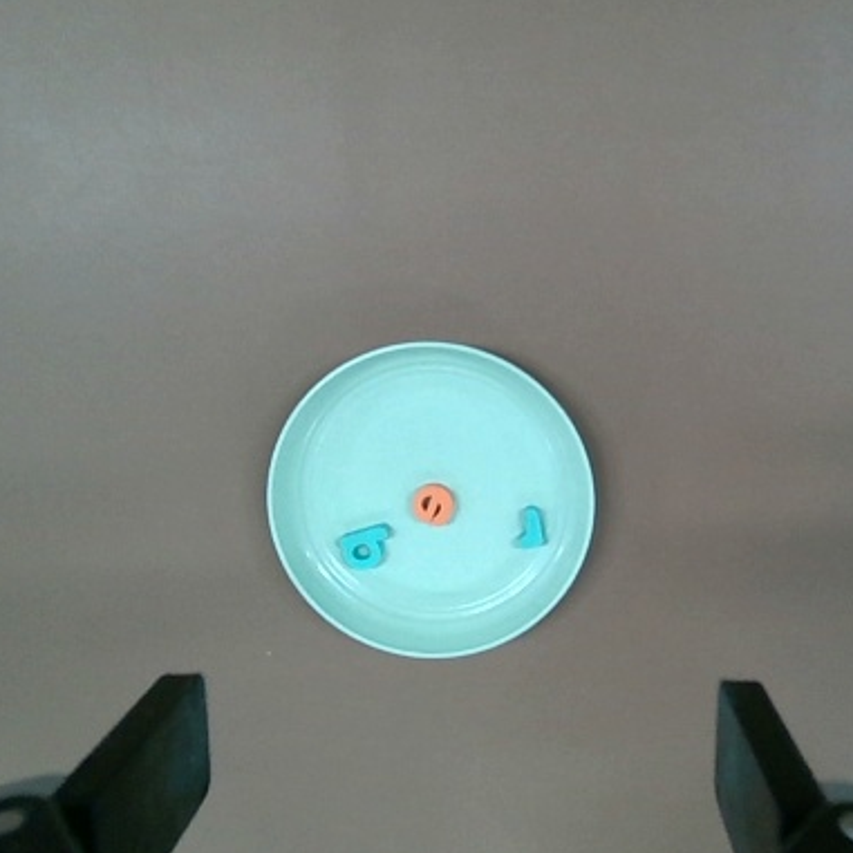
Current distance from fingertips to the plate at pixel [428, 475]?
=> Roughly 38.2 cm.
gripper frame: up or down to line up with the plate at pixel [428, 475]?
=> Down.
